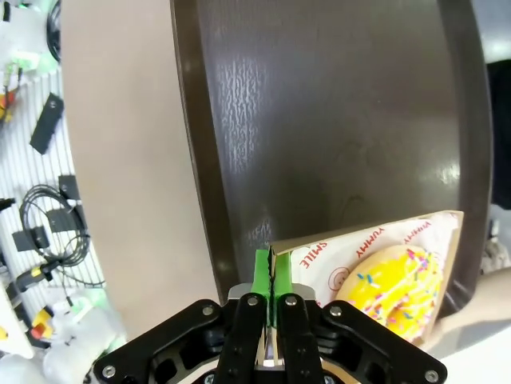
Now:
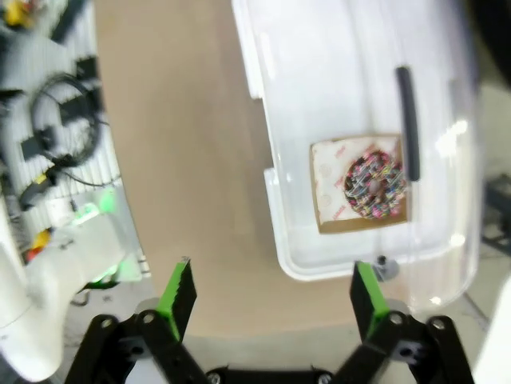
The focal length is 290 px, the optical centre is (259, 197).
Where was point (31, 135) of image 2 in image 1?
[22, 231]
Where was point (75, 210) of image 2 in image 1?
[71, 305]
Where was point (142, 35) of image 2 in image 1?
[119, 201]
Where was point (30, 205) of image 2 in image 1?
[27, 288]
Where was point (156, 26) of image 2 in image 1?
[130, 196]
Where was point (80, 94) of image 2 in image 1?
[65, 208]
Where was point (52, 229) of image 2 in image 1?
[50, 311]
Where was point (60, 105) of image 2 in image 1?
[47, 213]
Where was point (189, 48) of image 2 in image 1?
[161, 221]
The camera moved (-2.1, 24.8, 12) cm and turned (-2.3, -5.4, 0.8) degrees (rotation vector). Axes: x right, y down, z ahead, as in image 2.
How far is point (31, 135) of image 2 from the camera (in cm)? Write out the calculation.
Same point in image 1: (22, 231)
Lens distortion: too large to triangulate
Estimated depth ≈ 59.6 cm
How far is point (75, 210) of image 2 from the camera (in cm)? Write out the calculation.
Same point in image 1: (71, 305)
Lens distortion: too large to triangulate
Estimated depth ≈ 58.8 cm
